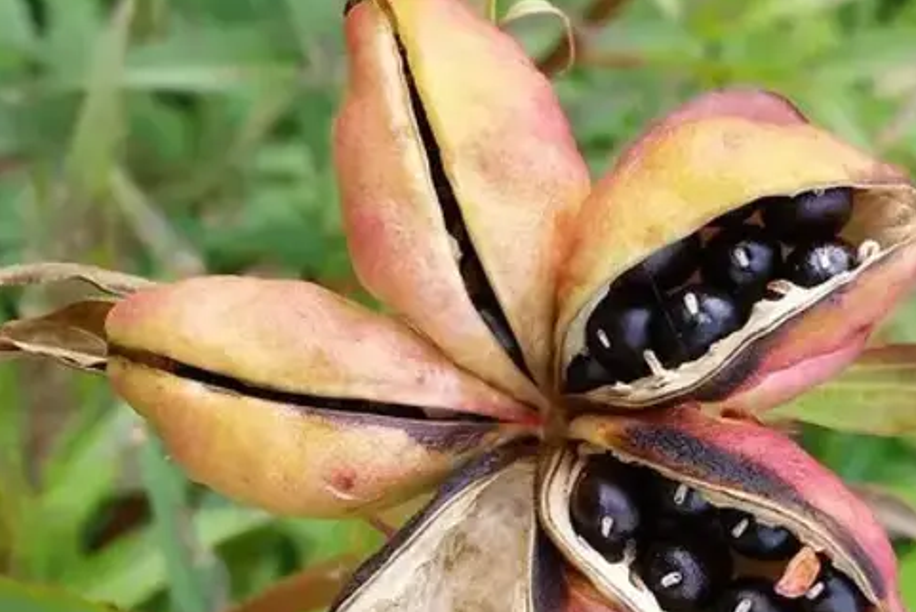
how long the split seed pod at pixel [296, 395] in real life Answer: 0.034 m
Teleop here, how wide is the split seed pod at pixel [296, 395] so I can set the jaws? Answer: 0.018 m
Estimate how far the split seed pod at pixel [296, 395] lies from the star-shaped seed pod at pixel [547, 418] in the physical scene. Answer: 0.024 m
